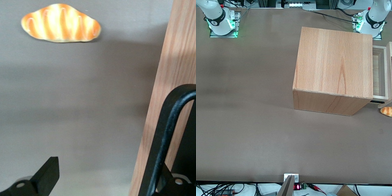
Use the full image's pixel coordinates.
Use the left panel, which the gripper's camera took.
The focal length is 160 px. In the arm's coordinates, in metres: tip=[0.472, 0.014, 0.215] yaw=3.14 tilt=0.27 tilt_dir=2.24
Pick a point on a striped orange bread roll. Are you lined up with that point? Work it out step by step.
Striped orange bread roll: at (60, 23)
Spot straight below the gripper: (94, 89)
Offset right in the picture ≈ -0.050 m
Offset up in the picture ≈ 0.133 m
Picture right, in the arm's axes = (cos(yaw), sin(yaw)) = (cos(3.14), sin(3.14)) = (-1.000, 0.002)
Picture up, in the arm's axes = (-sin(yaw), cos(yaw)) = (-0.002, -1.000)
Move = offset right · picture right + offset up · picture up = -0.050 · (-1.000, 0.002) + 0.133 · (-0.002, -1.000) = (0.050, -0.133) m
New position = tip + move = (0.472, 0.014) + (0.050, -0.133) = (0.522, -0.119) m
Distance to move = √(0.050² + (-0.133)²) = 0.142 m
Lined up (within 0.02 m)? 0.142 ≥ 0.02, so no
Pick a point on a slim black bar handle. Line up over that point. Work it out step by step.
Slim black bar handle: at (168, 134)
Spot straight below the gripper: (94, 89)
Offset right in the picture ≈ 0.037 m
Offset up in the picture ≈ 0.050 m, ignoring height (the point only appears below the landing spot because of the viewpoint)
Picture right, in the arm's axes = (cos(yaw), sin(yaw)) = (cos(3.14), sin(3.14)) = (-1.000, 0.002)
Picture up, in the arm's axes = (-sin(yaw), cos(yaw)) = (-0.002, -1.000)
Move = offset right · picture right + offset up · picture up = 0.037 · (-1.000, 0.002) + 0.050 · (-0.002, -1.000) = (-0.037, -0.050) m
New position = tip + move = (0.472, 0.014) + (-0.037, -0.050) = (0.435, -0.036) m
Distance to move = √((-0.037)² + (-0.050)²) = 0.062 m
Lined up to begin with (within 0.02 m)? 0.062 ≥ 0.02, so no
